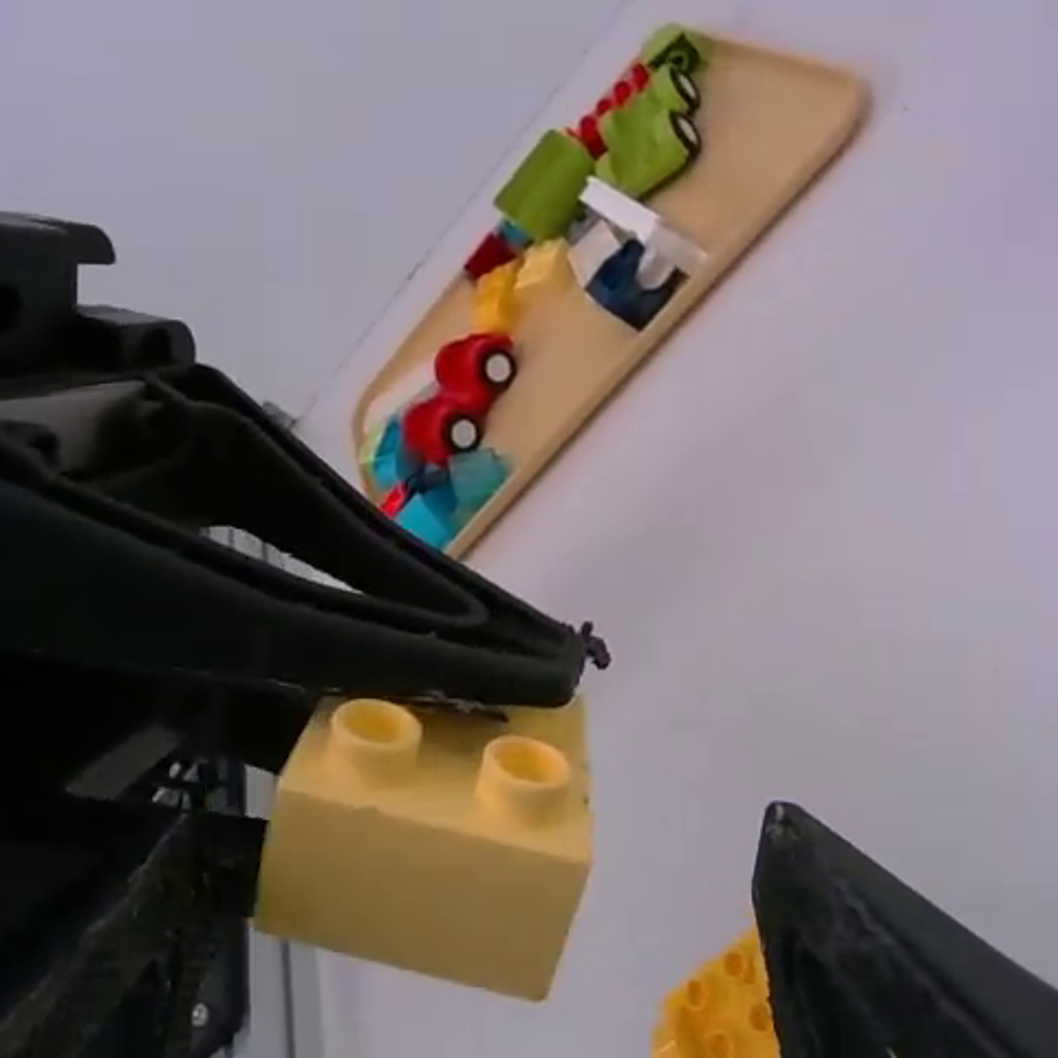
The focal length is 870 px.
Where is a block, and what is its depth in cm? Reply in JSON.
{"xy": [426, 849], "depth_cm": 8.5}
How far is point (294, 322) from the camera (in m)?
0.783
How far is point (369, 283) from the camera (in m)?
0.773
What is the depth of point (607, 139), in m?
0.542
